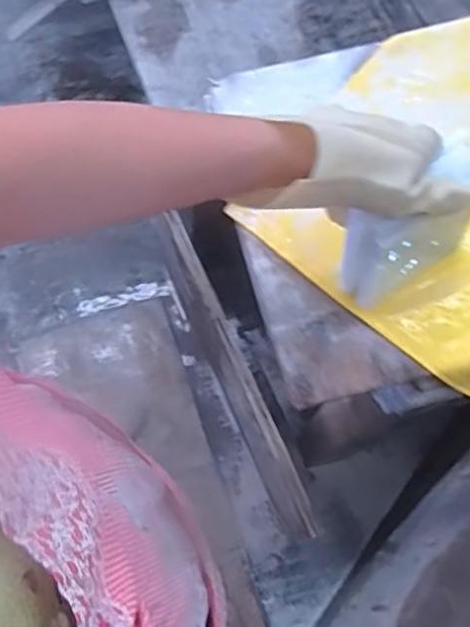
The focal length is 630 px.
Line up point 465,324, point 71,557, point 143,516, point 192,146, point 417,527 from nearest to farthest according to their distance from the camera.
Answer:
point 71,557
point 192,146
point 143,516
point 465,324
point 417,527

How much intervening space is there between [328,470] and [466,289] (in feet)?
2.930

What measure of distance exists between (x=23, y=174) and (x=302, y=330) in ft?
0.914

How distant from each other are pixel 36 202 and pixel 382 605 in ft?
2.745

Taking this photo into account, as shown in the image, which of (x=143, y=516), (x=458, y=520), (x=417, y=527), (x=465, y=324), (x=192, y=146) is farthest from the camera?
(x=417, y=527)

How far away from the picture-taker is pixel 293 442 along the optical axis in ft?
4.007

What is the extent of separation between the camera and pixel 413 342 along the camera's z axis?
49.3 centimetres

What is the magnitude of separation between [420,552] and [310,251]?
57.8cm

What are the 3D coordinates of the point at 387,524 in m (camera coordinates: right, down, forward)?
(0.275, 0.382, 1.167)

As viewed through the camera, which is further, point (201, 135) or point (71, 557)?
point (201, 135)

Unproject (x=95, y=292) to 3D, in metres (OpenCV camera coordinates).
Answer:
(-0.303, -0.047, 1.336)

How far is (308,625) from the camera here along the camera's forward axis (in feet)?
3.802

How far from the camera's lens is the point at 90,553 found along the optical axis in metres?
0.233

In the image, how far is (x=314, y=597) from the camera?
117.9 centimetres

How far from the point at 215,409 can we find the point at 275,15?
807 mm

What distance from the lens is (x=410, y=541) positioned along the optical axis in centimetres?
99.2

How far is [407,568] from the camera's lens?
92.6 cm

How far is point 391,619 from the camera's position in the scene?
857 millimetres

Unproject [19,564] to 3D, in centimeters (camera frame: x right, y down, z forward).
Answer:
(-7.5, 8.7, 21.7)

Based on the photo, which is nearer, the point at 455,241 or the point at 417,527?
the point at 455,241

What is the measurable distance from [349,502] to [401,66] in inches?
37.76

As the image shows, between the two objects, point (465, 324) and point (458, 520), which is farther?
point (458, 520)

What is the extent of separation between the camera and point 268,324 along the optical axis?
0.508 m
